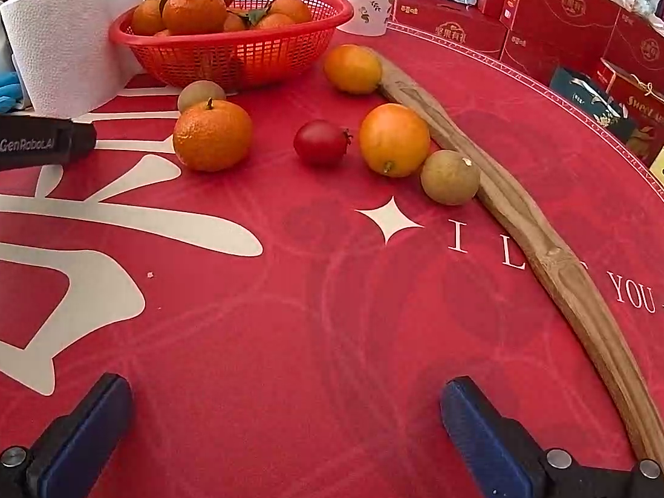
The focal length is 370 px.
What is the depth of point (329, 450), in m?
0.10
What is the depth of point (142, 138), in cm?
19.2
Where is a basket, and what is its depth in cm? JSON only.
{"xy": [253, 58], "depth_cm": 18.5}
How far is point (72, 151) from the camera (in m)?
0.16
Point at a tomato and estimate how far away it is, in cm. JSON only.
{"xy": [320, 142], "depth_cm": 16.2}
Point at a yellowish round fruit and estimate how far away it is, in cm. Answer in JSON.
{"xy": [448, 178], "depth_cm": 14.6}
